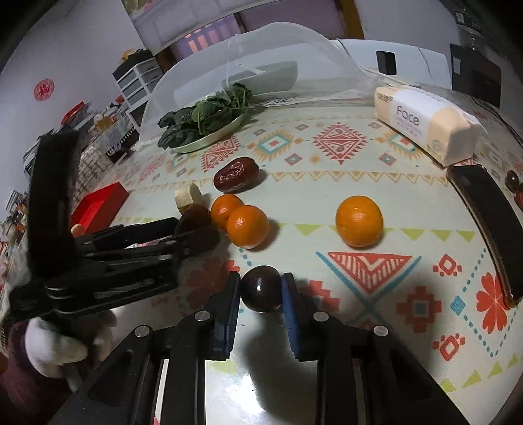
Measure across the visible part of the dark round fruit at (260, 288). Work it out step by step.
Real size ≈ 2.9 cm
Opposite edges: (260, 265), (261, 313)
Size in the image = √((261 − 260)² + (313 − 265)²) = 48 px
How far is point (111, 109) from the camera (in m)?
1.222
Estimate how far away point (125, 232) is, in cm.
16.0
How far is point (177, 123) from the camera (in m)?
0.324
